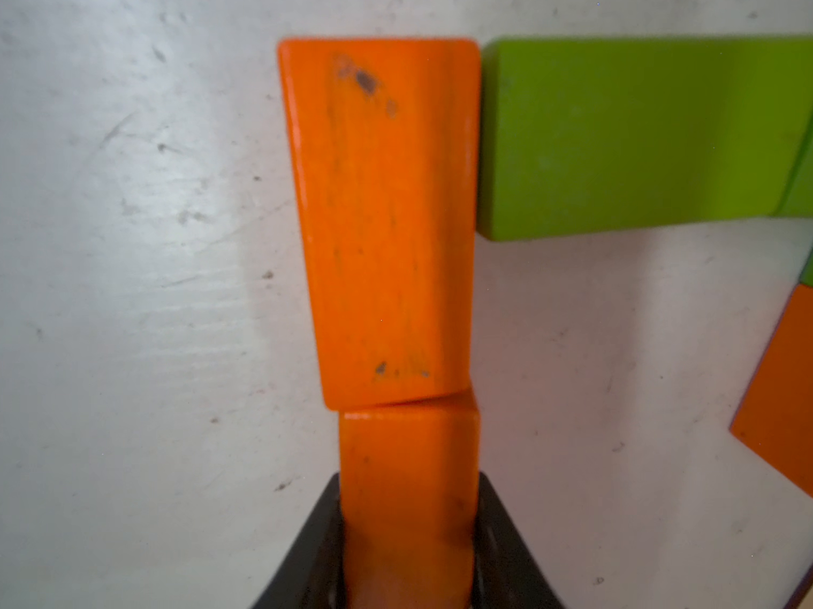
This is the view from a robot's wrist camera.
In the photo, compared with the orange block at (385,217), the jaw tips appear lower.
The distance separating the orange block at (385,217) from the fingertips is 2.8 in.
